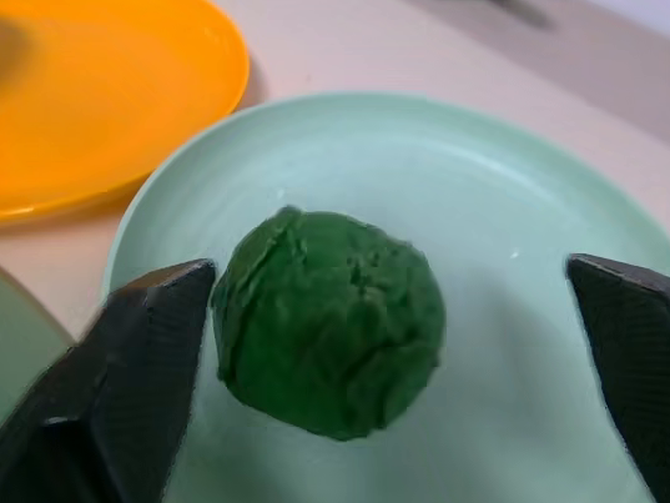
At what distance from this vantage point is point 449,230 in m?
0.195

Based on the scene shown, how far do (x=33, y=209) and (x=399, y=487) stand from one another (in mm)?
133

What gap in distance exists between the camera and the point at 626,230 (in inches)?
7.51

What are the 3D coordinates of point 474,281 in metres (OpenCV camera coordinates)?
(0.050, 0.011, 0.177)

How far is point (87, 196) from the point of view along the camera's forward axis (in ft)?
0.511

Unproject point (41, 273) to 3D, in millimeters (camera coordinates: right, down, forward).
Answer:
(-89, 7, 150)

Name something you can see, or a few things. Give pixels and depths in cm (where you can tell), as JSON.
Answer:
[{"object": "ball", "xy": [328, 320], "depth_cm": 9.2}, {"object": "mint plate", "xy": [534, 360]}]

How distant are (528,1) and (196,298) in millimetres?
432

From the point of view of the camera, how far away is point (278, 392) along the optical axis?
97 mm

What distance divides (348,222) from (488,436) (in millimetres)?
73

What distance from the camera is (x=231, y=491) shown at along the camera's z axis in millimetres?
111

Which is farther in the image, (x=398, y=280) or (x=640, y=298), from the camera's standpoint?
(x=398, y=280)

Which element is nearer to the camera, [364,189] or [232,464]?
[232,464]

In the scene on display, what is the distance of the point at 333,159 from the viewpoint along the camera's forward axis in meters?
0.208

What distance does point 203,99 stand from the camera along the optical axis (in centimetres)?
22.0

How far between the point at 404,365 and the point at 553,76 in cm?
29.5

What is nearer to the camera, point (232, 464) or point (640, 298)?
point (640, 298)

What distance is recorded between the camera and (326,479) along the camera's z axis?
0.390 ft
